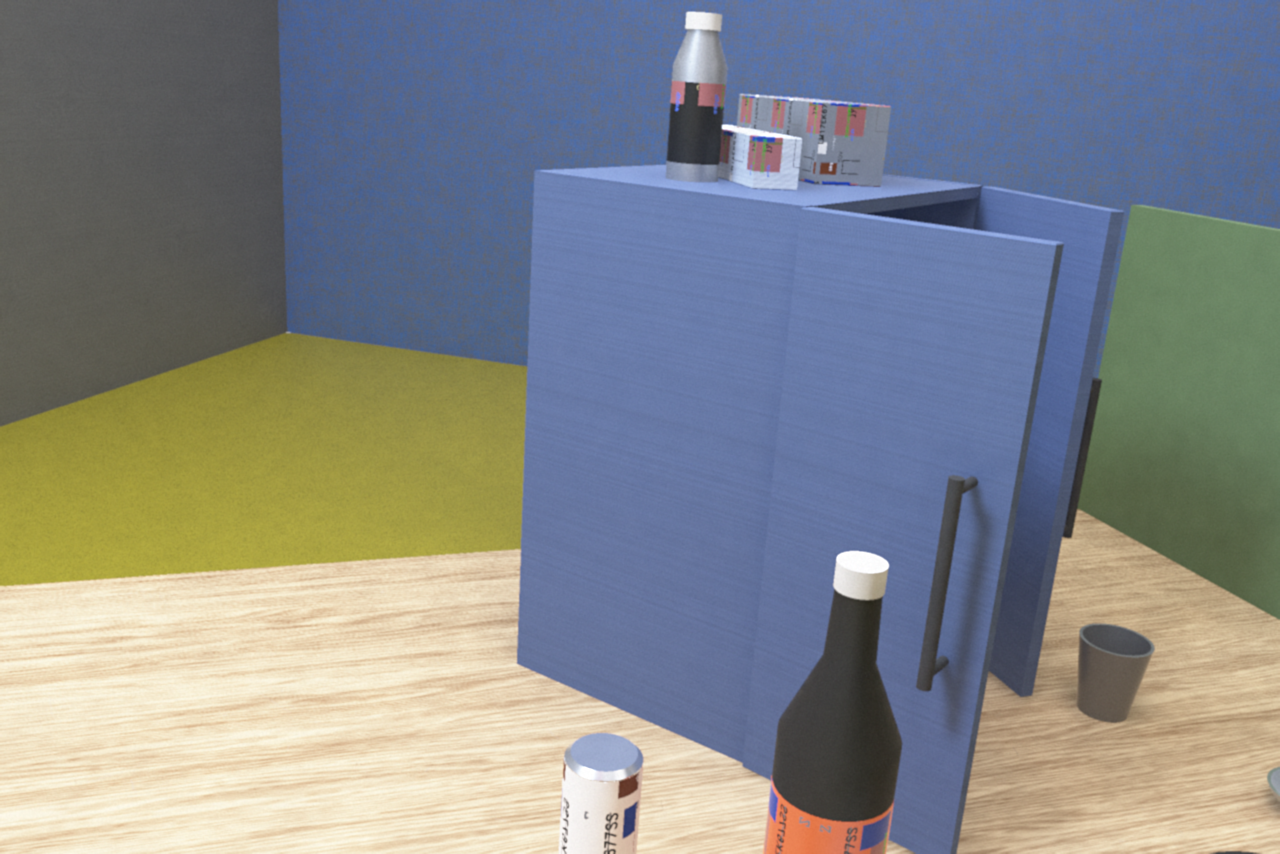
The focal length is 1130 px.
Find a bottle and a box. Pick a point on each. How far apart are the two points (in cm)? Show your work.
Bottle: pixel (839, 733), depth ≈ 66.2 cm
Box: pixel (826, 136), depth ≈ 102.1 cm
Offset across the image ≈ 44.5 cm
Depth offset = 102.1 - 66.2 = 35.9 cm
Distance = √(offset across the image² + depth offset²) = √(44.5² + 35.9²) = 57.2 cm
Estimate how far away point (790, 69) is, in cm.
400.8
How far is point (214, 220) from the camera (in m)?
4.33
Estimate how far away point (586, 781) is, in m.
0.73
